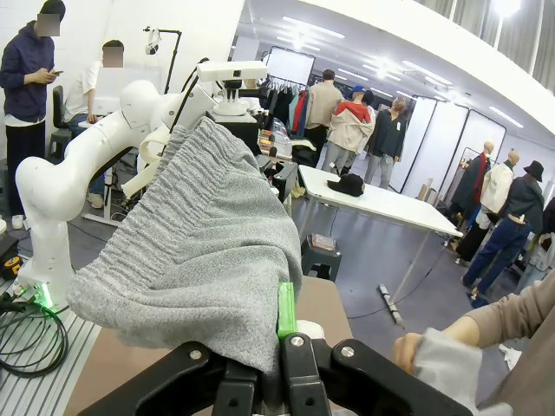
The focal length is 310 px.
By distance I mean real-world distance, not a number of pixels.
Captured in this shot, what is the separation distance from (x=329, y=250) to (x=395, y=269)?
120.0 cm

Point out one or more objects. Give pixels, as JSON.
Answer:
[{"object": "waistband", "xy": [159, 217]}]

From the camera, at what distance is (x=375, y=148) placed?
415.5 centimetres

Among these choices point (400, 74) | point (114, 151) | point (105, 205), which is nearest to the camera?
point (114, 151)

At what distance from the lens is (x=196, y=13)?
3.092 metres

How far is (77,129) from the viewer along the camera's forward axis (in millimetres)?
2169

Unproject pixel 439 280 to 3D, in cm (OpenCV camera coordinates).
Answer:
(170.2, 64.4, 299.4)

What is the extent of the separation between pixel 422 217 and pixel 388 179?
2509 mm

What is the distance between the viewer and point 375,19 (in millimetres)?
3243

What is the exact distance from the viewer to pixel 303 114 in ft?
12.498

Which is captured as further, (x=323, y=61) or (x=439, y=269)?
(x=323, y=61)

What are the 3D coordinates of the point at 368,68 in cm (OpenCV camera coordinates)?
(191.2, -318.5, 598.3)

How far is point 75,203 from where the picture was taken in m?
0.564

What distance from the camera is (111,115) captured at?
0.639 m

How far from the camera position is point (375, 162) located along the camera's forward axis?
425.6 cm

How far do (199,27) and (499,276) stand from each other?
192.38 inches

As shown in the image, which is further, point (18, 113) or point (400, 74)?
point (400, 74)

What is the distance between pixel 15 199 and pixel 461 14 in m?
5.528
